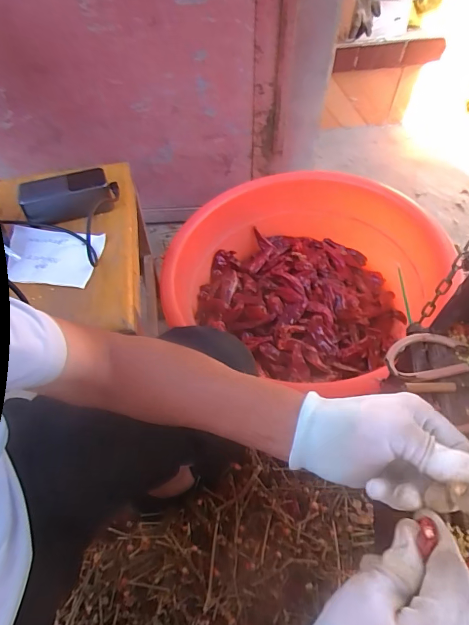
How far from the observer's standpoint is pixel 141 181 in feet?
3.530

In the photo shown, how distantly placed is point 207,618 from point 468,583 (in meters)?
0.532

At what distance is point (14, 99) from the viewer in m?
0.885

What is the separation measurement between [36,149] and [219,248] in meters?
0.517

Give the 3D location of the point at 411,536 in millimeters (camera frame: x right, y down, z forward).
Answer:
(110, 139, 246)

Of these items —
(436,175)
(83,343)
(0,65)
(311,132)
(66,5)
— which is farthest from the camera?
(436,175)

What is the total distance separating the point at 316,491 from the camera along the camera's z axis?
2.211 ft

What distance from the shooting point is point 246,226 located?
3.352 ft

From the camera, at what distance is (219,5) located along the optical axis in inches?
29.96

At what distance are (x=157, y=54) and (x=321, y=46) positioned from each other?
0.401m

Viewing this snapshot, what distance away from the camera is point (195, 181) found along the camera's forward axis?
1.088 m

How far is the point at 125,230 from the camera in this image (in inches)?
23.63

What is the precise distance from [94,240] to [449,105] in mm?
1483

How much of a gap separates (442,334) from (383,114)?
1217 mm

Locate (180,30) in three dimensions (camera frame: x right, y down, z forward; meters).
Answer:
(-0.108, -0.567, 0.793)

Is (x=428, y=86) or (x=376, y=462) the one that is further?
(x=428, y=86)

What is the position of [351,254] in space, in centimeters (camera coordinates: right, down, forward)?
(29.6, -14.6, 100.2)

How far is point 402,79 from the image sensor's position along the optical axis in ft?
4.160

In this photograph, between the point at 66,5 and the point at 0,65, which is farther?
the point at 0,65

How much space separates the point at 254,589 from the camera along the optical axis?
608 mm

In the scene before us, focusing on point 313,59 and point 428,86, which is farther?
point 428,86

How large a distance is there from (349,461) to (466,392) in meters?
0.195

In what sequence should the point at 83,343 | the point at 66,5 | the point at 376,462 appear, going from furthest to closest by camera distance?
the point at 66,5, the point at 83,343, the point at 376,462
